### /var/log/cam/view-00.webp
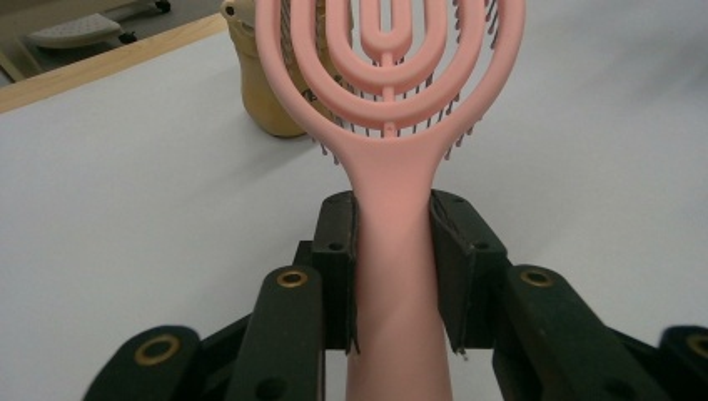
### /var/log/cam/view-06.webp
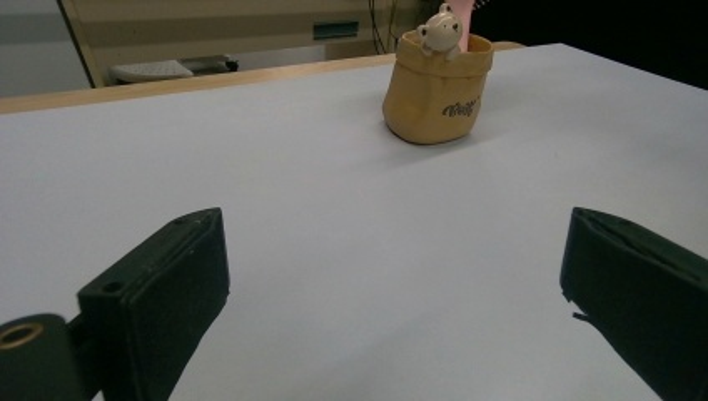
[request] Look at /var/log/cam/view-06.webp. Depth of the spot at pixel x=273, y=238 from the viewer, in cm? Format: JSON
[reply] {"answer_cm": 21.4}
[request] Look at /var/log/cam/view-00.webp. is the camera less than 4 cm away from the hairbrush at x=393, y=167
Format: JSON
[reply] {"answer": false}
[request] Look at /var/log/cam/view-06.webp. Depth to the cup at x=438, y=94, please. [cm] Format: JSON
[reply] {"answer_cm": 28.3}
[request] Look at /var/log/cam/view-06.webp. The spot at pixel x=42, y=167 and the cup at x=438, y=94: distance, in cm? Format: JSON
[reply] {"answer_cm": 29.1}
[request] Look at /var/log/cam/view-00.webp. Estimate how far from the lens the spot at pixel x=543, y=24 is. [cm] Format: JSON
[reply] {"answer_cm": 34.3}
